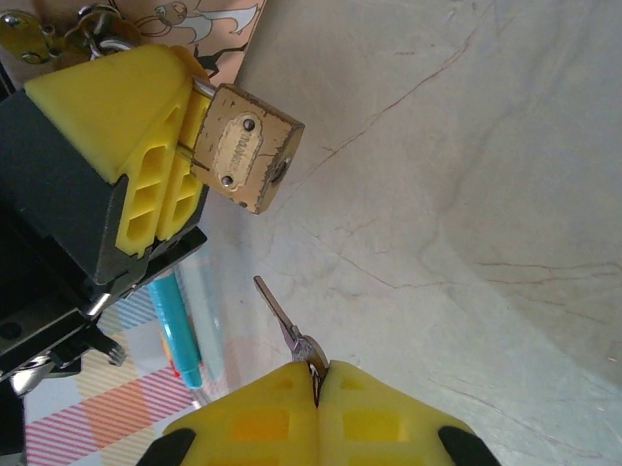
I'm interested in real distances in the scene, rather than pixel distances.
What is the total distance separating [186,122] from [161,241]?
1.89 inches

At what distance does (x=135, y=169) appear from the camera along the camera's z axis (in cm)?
10.5

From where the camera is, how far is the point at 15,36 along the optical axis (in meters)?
0.109

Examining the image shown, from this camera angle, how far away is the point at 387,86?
110mm

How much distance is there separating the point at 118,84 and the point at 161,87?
0.036 feet

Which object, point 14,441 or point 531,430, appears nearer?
point 531,430

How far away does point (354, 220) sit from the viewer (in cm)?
14.0

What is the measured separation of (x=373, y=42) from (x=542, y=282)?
76 millimetres

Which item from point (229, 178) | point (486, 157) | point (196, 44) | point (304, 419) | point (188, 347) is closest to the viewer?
point (304, 419)

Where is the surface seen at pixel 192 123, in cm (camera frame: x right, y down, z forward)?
(-3.6, -3.3, 11.8)

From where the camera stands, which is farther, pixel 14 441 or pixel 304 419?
pixel 14 441

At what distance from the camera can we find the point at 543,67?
0.075 metres

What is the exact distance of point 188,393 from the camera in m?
0.703

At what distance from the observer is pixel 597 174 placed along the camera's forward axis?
0.235 feet

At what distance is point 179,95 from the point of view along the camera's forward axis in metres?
0.109

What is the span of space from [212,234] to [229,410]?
243mm

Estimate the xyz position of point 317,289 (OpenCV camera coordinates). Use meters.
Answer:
(0.003, 0.026, 0.178)

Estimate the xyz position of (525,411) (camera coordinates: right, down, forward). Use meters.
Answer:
(0.054, 0.045, 0.098)

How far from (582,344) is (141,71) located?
0.126m

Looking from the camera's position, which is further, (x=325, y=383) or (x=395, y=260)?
(x=395, y=260)

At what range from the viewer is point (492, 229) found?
0.093m

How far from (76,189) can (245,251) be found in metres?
0.145

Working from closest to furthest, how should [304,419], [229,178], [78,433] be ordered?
[304,419], [229,178], [78,433]
